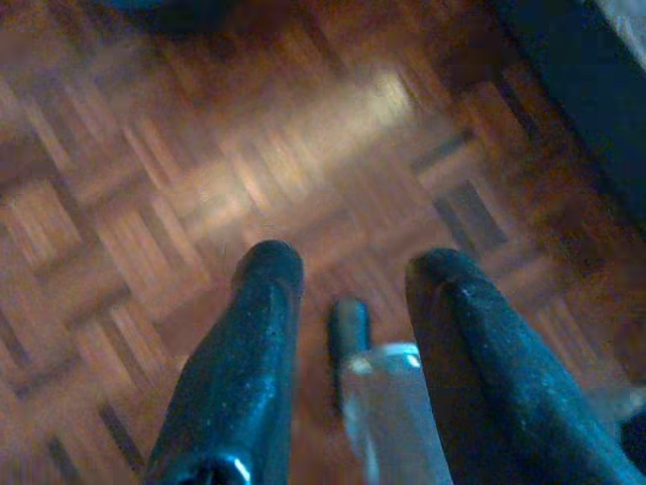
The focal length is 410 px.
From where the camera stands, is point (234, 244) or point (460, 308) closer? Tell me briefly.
Point (234, 244) and point (460, 308) differ in depth, and the closer of them is point (460, 308).
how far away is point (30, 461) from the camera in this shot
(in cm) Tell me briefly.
The z-distance from the camera to point (30, 461) is 65.1cm.
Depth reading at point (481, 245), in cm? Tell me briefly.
From the viewpoint of this photo, point (481, 245) is 65.6cm away.
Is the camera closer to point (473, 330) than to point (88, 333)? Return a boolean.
true
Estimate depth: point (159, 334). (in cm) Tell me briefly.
From the lens, point (159, 334) is about 65.1cm away.
